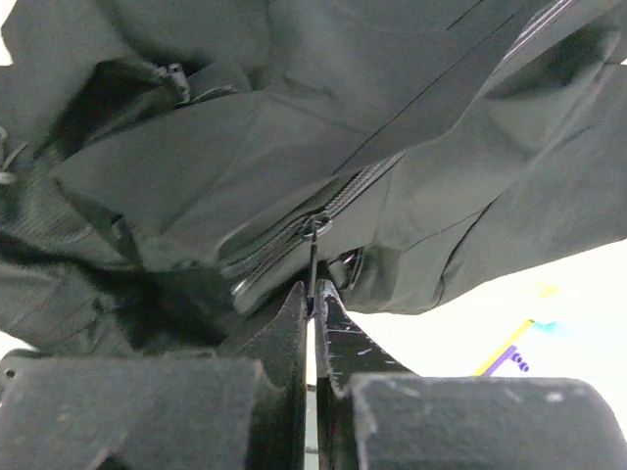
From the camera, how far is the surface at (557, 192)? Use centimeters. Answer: 41.2 centimeters
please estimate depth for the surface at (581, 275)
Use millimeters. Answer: 454 millimeters
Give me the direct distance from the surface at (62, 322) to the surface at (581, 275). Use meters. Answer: 0.492 meters
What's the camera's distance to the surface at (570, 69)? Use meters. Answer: 0.355 meters
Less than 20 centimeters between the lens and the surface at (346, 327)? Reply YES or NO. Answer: YES
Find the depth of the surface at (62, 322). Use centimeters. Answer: 28.8 centimeters
